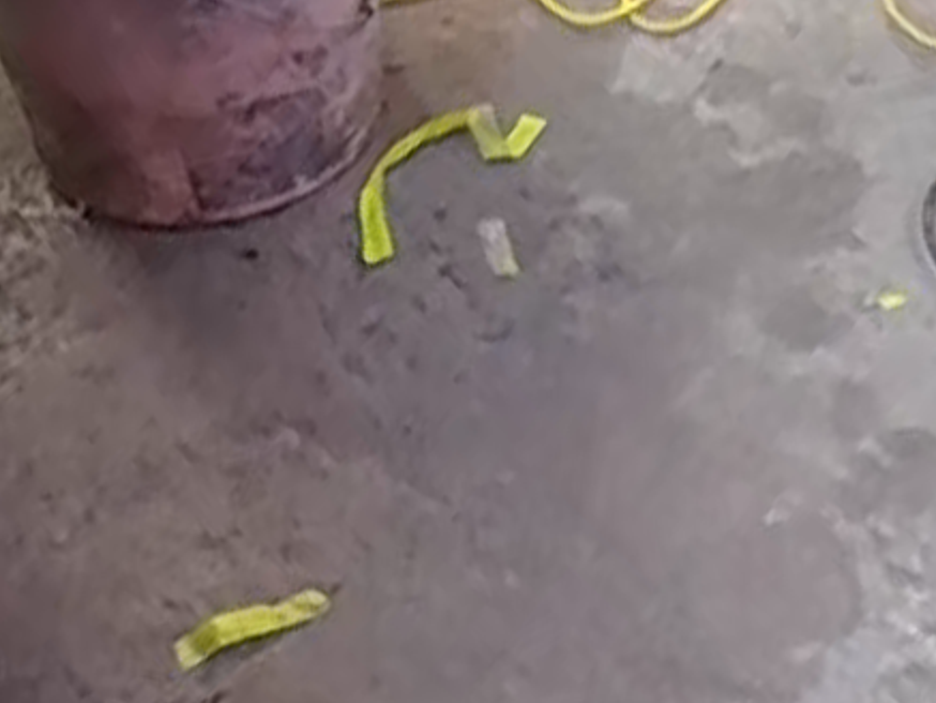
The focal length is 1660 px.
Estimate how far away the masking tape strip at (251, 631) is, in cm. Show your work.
Endpoints: (174, 654), (327, 594)
True size ≈ 8.8 cm
Size in pixels = √((327 - 174)² + (654 - 594)²) = 164 px
Depth = focal length · true size / size in pixels = 1660 · 8.8 / 164 = 89.1 cm
